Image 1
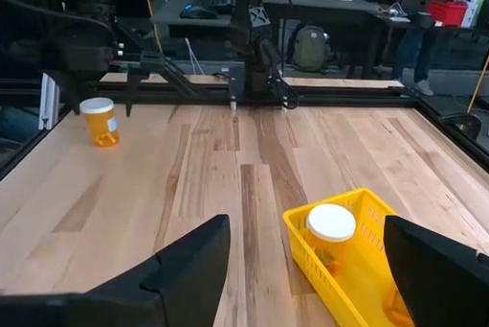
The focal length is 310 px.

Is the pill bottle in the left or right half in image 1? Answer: left
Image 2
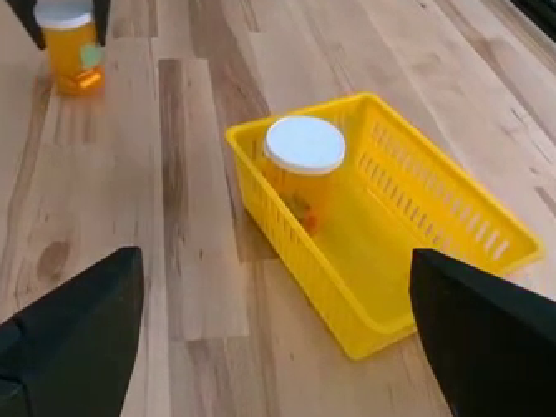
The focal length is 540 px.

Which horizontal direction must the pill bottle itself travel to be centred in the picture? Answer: right
